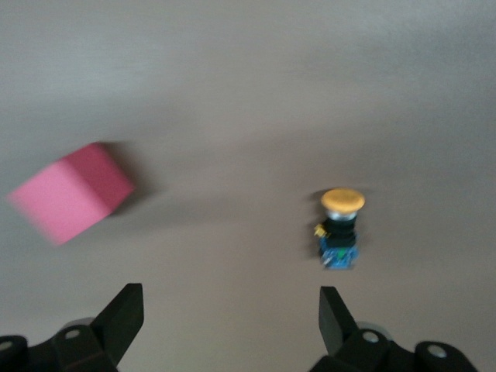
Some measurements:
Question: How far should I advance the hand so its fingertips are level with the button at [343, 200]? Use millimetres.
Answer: 126

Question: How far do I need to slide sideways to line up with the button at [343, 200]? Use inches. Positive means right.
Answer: 3.9

